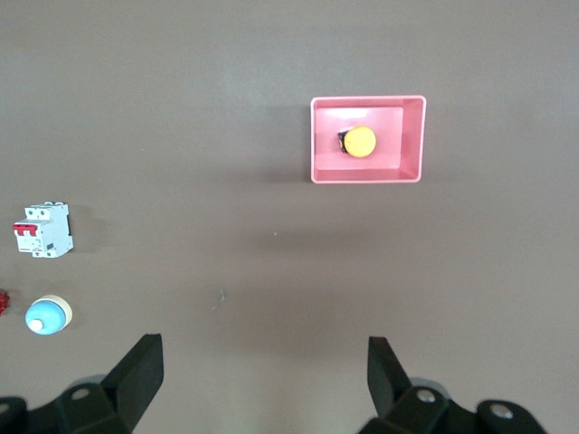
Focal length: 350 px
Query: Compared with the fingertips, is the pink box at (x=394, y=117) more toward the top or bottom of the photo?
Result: Top
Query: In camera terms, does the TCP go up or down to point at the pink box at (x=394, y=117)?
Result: Up
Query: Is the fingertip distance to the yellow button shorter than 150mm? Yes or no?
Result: No
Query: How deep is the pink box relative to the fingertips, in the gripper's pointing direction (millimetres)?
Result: ~363mm
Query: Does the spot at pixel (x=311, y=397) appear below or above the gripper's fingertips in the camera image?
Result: Below
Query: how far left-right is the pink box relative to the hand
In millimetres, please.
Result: Right: 164mm
